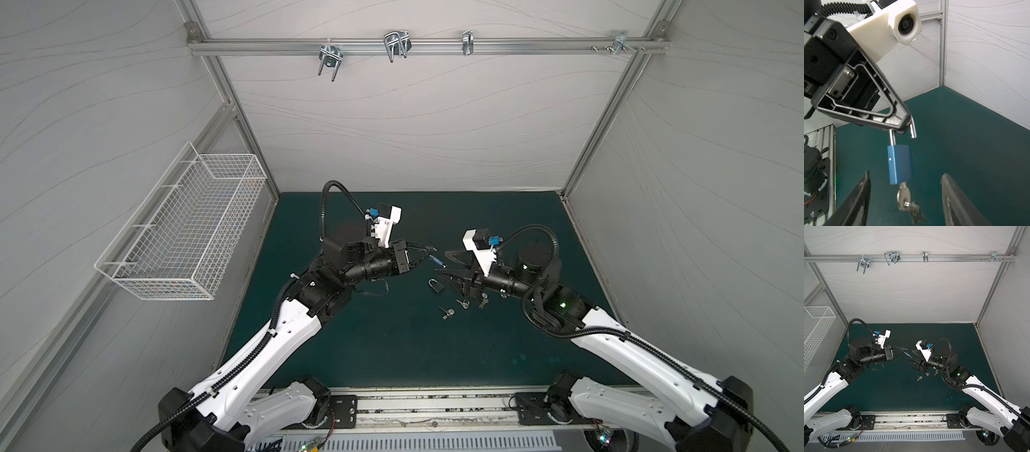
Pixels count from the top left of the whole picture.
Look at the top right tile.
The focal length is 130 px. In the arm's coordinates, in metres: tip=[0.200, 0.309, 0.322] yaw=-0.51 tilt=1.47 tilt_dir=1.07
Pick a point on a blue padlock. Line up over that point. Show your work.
Blue padlock: at (899, 164)
Going straight down, the gripper lands at: (904, 181)
Gap right in the picture ~ -0.002 m
Gap up in the picture ~ 0.003 m
Picture right, in the arm's axes = (cos(yaw), sin(yaw)) = (cos(-0.51), sin(-0.51)) = (0.873, -0.488)
Picture up, in the arm's axes = (-sin(yaw), cos(yaw)) = (0.488, 0.873)
Move = gap right * picture right + gap up * picture up = -0.002 * (0.873, -0.488) + 0.003 * (0.488, 0.873) = (0.000, 0.004) m
Target = tip + move = (0.200, 0.309) + (0.000, 0.004) = (0.200, 0.313) m
Length of the move = sqrt(0.000**2 + 0.004**2) = 0.004 m
Lined up before the move (within 0.02 m)? 0.004 < 0.02, so yes
